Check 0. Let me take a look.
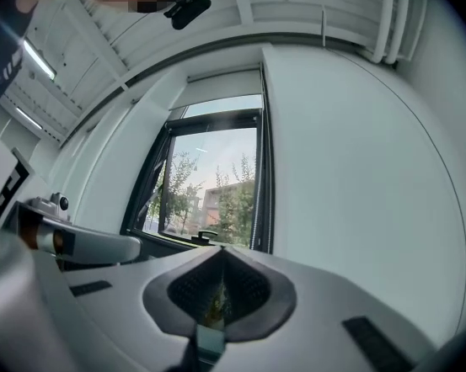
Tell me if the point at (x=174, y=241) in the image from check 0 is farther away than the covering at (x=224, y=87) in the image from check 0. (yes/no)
no
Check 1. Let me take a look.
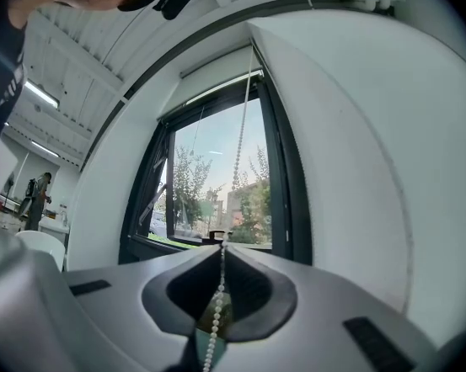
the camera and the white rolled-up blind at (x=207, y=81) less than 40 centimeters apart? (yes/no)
no
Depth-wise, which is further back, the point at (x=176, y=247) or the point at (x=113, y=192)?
point at (x=113, y=192)
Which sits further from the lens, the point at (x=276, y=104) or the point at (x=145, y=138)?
point at (x=145, y=138)
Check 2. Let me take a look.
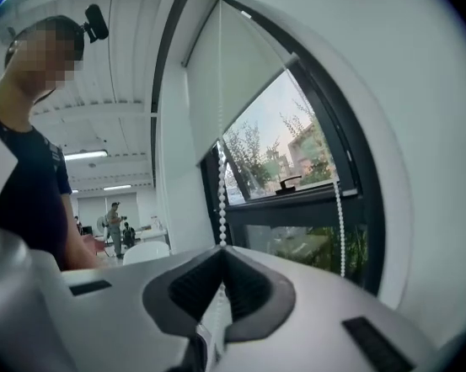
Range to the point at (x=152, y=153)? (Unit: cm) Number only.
273.8
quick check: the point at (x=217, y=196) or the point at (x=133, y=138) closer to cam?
point at (x=217, y=196)
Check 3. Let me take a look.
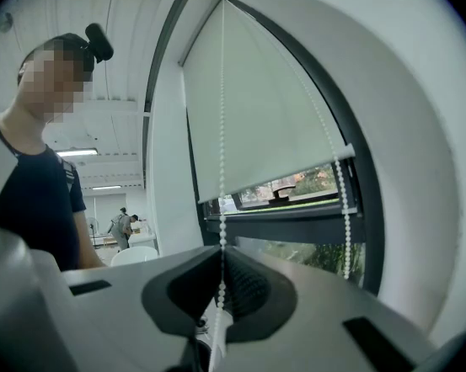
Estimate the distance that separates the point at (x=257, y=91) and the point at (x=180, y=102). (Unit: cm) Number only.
74.4
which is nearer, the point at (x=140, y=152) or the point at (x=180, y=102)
point at (x=180, y=102)
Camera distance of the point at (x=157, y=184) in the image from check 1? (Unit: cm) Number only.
70.9
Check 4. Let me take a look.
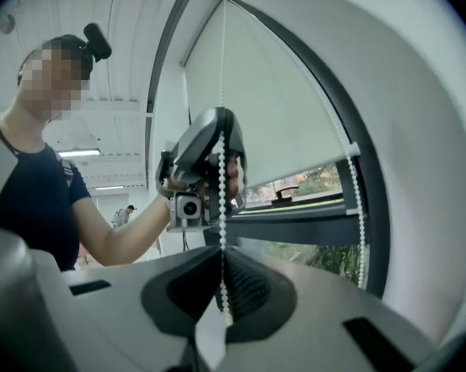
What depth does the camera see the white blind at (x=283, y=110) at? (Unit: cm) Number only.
29.1
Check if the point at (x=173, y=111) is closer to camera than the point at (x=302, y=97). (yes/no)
no
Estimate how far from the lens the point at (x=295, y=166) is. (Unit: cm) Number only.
28.9
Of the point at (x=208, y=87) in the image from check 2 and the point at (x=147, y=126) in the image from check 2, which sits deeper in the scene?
point at (x=147, y=126) in the image from check 2
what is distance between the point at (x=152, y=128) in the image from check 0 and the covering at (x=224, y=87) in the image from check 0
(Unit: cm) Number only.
62.2
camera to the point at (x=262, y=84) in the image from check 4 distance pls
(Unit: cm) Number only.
32.5
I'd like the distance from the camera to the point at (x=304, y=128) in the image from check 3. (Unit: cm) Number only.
25.8
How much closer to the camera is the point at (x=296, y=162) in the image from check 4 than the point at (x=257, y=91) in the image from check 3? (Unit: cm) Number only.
5.6
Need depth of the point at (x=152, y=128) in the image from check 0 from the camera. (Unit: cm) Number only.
72.8
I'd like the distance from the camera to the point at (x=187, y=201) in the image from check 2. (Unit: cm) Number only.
71.6
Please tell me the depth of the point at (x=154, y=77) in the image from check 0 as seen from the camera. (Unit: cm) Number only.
98.8
